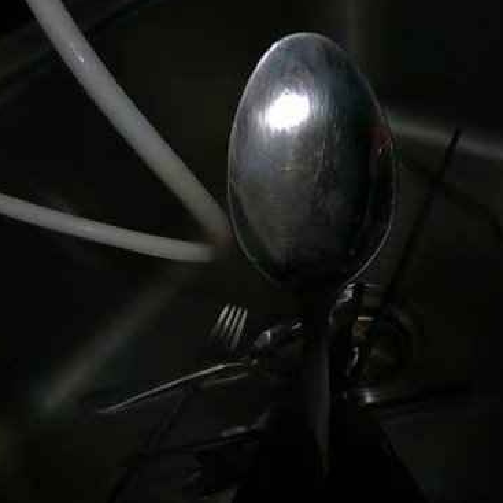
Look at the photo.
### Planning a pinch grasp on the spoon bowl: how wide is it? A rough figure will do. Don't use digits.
Four centimetres

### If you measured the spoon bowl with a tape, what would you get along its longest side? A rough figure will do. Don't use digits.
Five centimetres

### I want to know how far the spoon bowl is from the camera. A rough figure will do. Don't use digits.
Twelve centimetres

